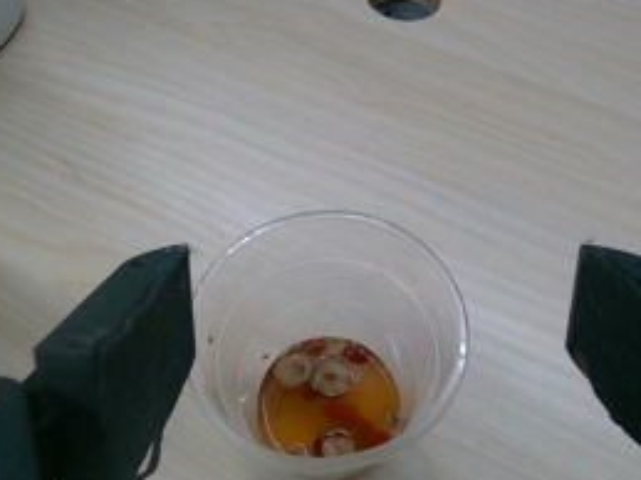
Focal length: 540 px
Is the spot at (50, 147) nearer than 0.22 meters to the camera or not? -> No.
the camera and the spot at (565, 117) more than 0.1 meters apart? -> Yes.
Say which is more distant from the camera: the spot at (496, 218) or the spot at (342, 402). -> spot at (496, 218)
